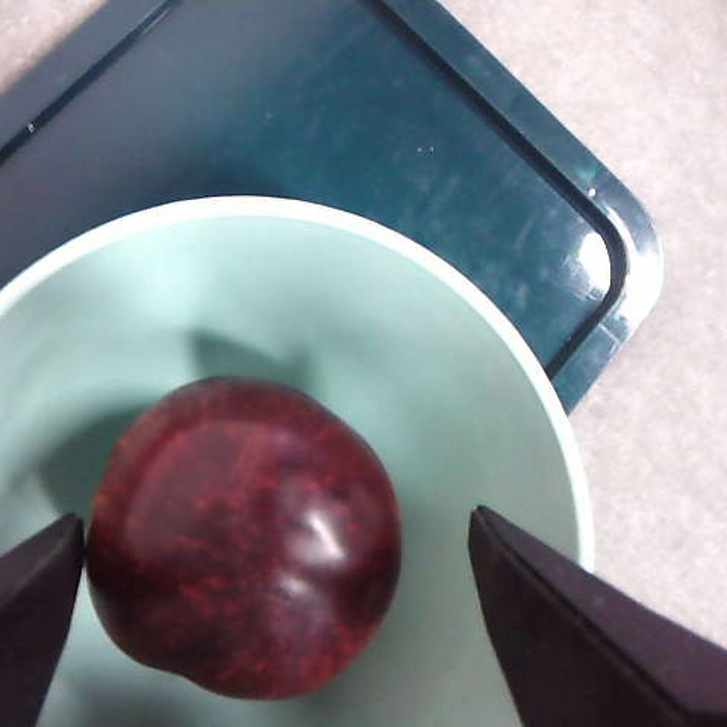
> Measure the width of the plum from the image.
5.5 centimeters
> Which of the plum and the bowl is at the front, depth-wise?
the plum
